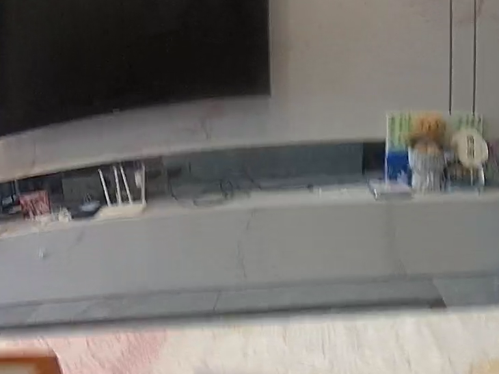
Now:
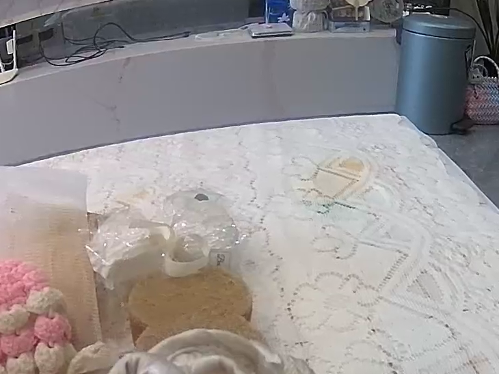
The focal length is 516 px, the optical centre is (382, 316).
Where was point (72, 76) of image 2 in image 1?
[201, 219]
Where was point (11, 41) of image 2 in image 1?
[139, 173]
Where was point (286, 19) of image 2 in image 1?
[405, 178]
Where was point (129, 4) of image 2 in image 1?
[255, 152]
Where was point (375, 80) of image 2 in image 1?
[490, 241]
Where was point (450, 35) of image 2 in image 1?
out of view
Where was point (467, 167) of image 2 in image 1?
out of view
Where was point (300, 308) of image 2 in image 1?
out of view
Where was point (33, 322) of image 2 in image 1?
out of view
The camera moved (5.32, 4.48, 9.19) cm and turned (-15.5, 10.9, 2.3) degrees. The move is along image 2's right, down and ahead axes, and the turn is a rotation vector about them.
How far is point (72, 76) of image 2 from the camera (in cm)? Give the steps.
In image 1: (201, 219)
Lens distortion: too large to triangulate
Depth: about 131.1 cm
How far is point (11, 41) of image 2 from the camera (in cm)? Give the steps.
In image 1: (139, 173)
Lens distortion: too large to triangulate
Depth: about 126.7 cm
